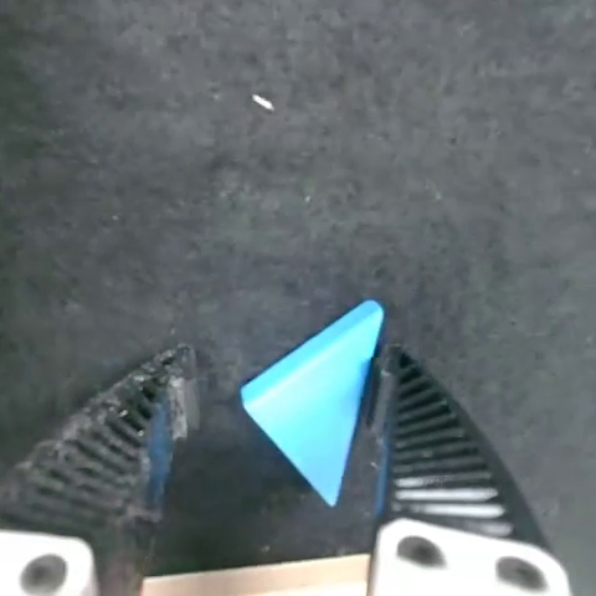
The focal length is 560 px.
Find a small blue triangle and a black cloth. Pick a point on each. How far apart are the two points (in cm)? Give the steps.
Small blue triangle: pixel (316, 397), depth ≈ 12.5 cm
Black cloth: pixel (441, 150), depth ≈ 11.3 cm
Difference across the image ≈ 5.7 cm
Depth difference = 12.5 − 11.3 = 1.2 cm
Straight-line distance = √(difference across the image² + depth difference²) = √(5.7² + 1.2²) = 5.8 cm
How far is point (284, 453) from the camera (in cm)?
13.3
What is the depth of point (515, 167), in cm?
11.6
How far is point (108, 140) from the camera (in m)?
0.10
